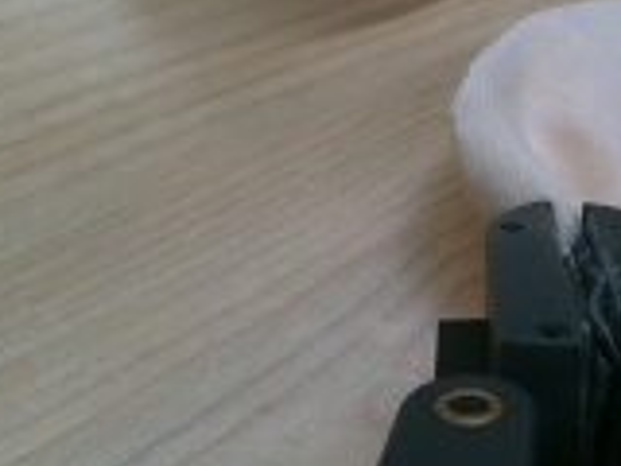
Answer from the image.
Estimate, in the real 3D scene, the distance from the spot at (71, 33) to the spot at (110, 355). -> 2.1 inches
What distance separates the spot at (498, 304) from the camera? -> 3.1 inches
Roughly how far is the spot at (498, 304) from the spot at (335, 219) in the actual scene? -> 1.8 inches
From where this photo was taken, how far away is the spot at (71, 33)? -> 5.4 inches
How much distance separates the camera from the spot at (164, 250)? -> 4.7 inches
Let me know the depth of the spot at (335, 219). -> 4.8 inches
